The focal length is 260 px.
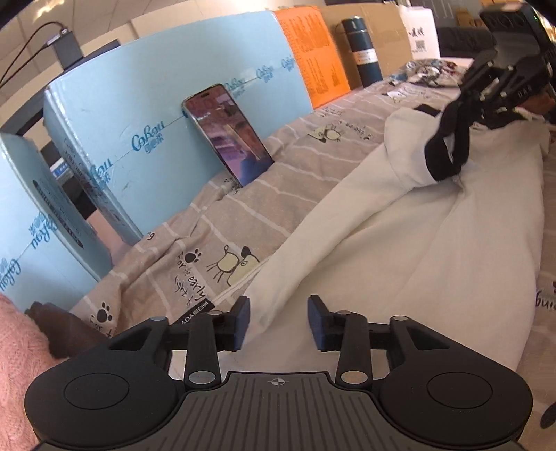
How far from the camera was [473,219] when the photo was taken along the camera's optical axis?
0.165 metres

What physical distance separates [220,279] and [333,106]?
503 millimetres

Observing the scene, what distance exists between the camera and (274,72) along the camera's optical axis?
17.10 inches

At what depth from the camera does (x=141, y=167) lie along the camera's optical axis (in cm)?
28.7

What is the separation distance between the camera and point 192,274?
25.3 centimetres

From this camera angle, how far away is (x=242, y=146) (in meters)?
0.360

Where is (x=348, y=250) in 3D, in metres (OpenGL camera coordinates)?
(0.053, -0.009, -0.197)

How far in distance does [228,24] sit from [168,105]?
0.675 ft

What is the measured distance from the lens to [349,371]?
2.45 inches

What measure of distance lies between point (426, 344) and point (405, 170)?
0.642ft

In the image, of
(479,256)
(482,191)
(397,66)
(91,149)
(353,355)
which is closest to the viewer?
(353,355)

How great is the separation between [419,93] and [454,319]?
1.765ft

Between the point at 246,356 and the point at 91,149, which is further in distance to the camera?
the point at 91,149

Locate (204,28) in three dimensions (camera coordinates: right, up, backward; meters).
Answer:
(-0.120, 0.337, -0.301)

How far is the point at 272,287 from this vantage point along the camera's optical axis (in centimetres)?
18.2

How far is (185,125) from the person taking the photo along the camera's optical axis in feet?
1.055

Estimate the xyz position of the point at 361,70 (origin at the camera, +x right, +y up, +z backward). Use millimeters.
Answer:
(236, 482, -601)

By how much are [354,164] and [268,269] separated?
19.0cm

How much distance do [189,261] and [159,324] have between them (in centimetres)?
19.7

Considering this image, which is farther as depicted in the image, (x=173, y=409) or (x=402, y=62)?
(x=402, y=62)

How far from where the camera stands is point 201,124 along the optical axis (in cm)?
32.1

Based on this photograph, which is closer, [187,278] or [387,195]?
[387,195]

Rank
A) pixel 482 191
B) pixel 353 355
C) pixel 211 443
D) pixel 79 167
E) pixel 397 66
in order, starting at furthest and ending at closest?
1. pixel 397 66
2. pixel 79 167
3. pixel 482 191
4. pixel 353 355
5. pixel 211 443
